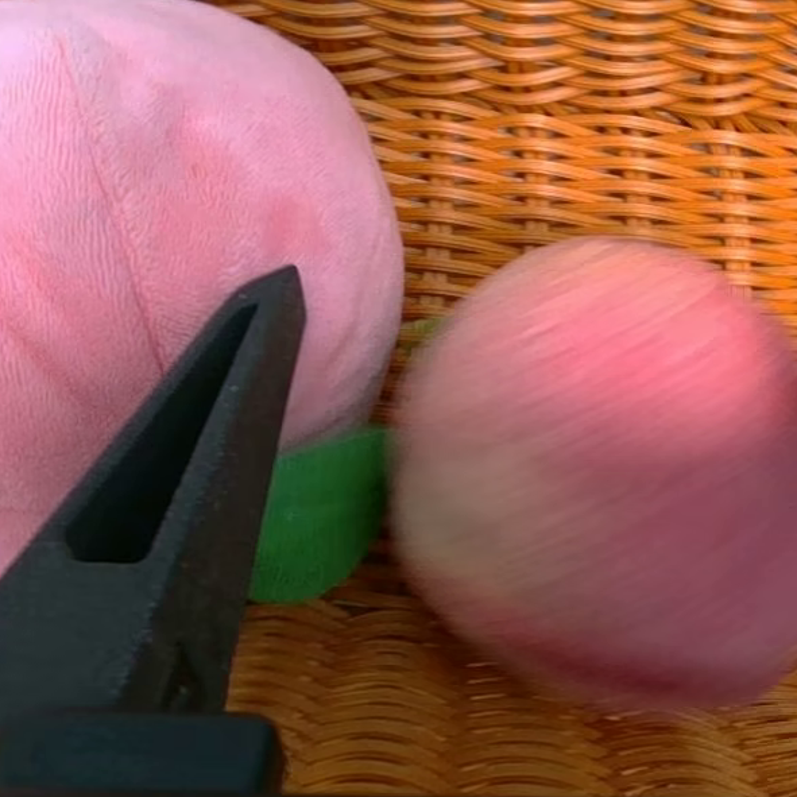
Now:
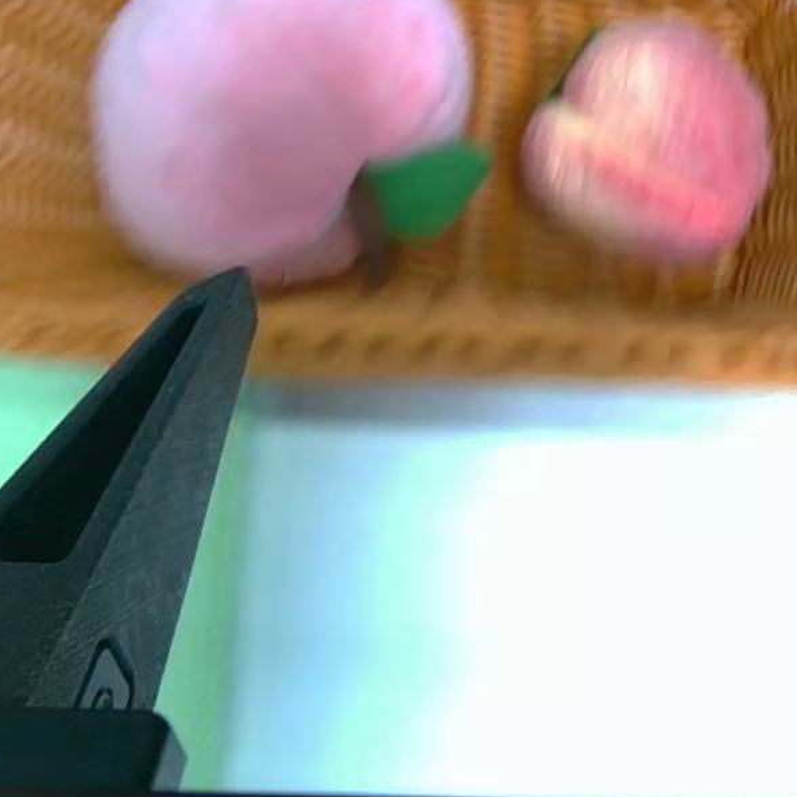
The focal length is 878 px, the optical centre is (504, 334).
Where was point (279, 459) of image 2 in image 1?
out of view
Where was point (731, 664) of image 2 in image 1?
out of view
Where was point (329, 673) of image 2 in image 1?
out of view
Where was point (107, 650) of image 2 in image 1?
on the gripper
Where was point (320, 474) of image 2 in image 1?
out of view
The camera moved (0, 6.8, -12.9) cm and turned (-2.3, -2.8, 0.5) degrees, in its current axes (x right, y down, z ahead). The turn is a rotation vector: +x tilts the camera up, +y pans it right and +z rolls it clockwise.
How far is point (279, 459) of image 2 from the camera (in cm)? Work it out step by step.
In image 1: out of view, so can't triangulate
Depth by eye ~ 31.8 cm
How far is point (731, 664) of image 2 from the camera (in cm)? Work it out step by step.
In image 1: out of view, so can't triangulate
Depth by eye ~ 30.2 cm
